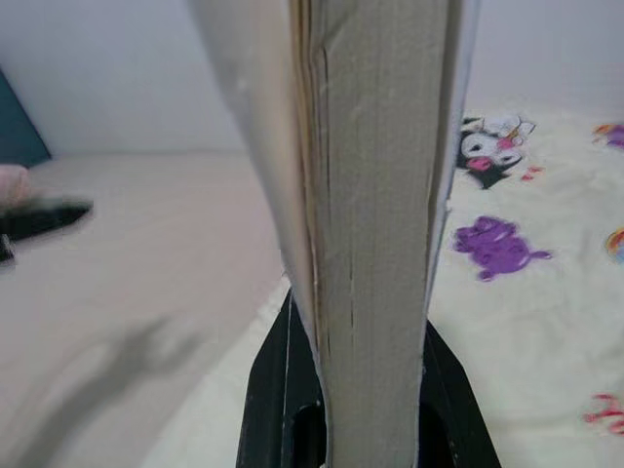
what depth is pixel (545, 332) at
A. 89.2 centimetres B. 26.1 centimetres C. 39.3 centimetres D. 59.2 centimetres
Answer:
C.
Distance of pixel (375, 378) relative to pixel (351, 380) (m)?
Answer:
0.004 metres.
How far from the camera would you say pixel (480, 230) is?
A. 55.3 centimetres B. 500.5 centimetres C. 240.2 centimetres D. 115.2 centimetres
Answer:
A.
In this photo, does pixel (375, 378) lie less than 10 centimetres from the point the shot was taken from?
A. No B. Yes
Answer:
B.
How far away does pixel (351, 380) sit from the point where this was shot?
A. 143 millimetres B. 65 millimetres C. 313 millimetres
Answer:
B.
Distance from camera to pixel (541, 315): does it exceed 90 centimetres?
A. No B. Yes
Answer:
A.
